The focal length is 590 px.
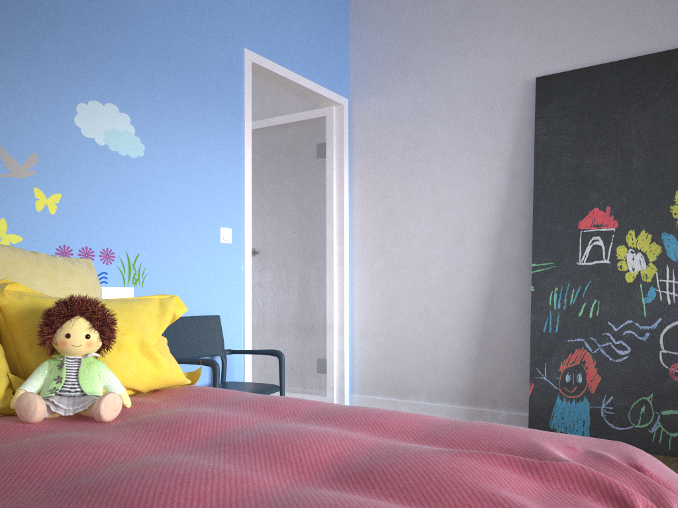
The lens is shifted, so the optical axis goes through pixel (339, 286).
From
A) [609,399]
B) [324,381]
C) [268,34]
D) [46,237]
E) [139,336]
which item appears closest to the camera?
[139,336]

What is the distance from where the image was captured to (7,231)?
7.11ft

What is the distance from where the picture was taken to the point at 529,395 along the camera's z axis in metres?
3.18

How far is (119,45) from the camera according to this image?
2568 millimetres

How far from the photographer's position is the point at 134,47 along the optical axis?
2630 mm

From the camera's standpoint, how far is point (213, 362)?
2.43 m

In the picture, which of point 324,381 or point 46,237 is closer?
point 46,237

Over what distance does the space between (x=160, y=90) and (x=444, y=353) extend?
2.22 m

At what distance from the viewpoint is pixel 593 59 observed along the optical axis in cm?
321

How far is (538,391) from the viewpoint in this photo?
315cm

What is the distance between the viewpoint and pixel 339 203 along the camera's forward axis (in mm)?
4026

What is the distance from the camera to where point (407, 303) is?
3831mm

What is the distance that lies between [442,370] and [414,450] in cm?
261

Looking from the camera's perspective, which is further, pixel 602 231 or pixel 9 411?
pixel 602 231

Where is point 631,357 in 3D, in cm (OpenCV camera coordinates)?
(146, 36, 292)

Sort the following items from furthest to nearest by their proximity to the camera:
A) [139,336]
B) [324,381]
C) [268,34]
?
1. [324,381]
2. [268,34]
3. [139,336]

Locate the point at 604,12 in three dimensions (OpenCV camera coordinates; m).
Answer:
(1.44, -1.49, 3.18)

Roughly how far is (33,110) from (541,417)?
2.78m

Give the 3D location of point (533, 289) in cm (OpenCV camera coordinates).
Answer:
(107, 2, 322)

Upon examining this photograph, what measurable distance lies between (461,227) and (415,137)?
68 centimetres

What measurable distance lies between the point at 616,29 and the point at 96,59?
8.63 ft

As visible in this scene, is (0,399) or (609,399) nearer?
(0,399)

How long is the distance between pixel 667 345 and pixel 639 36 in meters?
1.62
